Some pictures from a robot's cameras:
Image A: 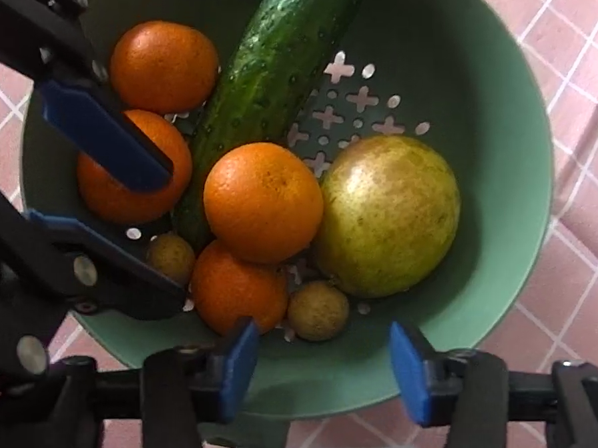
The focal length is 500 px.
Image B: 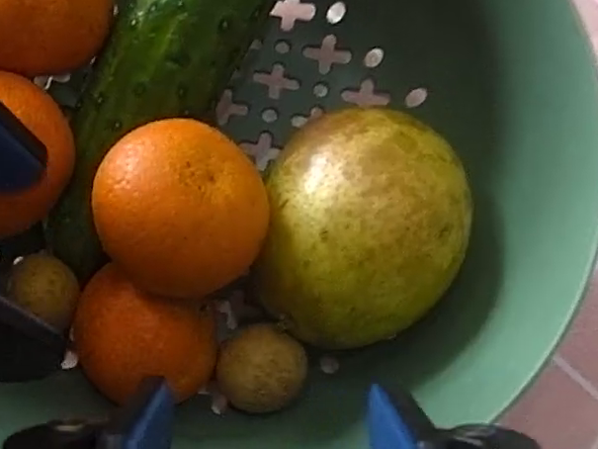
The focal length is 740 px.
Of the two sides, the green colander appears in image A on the right.
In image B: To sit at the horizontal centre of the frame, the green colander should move left.
